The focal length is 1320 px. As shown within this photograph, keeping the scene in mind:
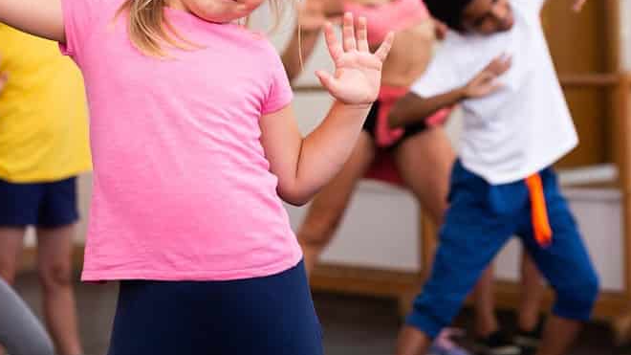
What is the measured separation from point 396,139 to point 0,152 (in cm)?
116

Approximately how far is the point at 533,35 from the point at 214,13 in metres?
1.69

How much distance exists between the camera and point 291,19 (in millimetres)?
5698

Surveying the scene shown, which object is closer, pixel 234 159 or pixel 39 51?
pixel 234 159

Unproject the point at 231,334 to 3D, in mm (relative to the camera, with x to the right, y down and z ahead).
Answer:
(-106, 200, 1689)

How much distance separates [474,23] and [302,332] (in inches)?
63.3

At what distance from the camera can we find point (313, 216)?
13.9ft

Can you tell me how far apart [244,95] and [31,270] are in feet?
17.3

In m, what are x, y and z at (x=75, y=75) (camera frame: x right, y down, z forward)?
(-0.70, -0.30, 3.83)

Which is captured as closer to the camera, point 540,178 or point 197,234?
point 197,234

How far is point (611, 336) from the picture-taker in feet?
15.2

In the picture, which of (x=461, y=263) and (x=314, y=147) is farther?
(x=461, y=263)

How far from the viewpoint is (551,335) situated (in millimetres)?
3335

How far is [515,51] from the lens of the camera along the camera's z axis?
3204 millimetres

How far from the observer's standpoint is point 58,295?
3.81 metres

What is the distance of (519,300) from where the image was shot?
5063mm

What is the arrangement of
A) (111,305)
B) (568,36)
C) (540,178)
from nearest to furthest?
(540,178) → (111,305) → (568,36)

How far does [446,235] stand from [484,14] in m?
0.55

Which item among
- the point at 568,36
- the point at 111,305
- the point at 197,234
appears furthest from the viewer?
the point at 568,36

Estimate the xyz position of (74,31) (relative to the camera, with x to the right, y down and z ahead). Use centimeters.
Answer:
(-31, -19, 170)

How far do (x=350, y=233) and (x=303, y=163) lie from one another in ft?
13.2

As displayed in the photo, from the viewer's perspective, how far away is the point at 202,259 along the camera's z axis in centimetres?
168

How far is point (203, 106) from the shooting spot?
65.9 inches
